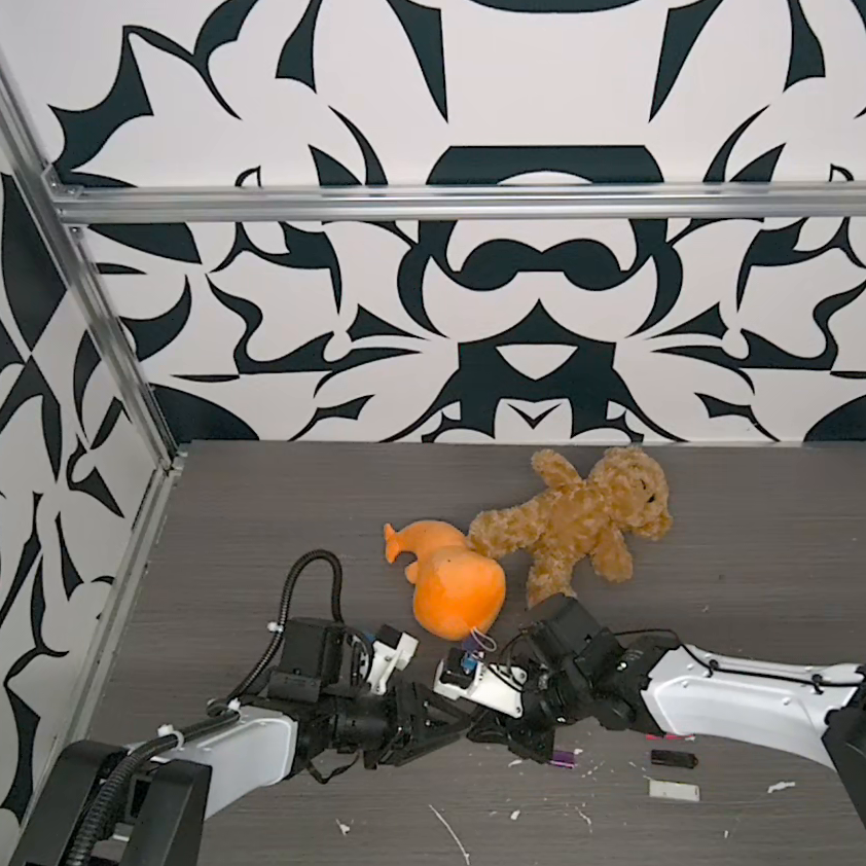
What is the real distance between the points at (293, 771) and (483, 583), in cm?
36.4
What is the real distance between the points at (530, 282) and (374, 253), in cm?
20.8
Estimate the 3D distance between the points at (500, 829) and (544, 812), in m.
0.054
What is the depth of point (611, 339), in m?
1.124
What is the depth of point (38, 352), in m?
0.938
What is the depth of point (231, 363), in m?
1.140
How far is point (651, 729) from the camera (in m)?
0.663
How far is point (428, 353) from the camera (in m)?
1.139
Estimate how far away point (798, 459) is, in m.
1.260
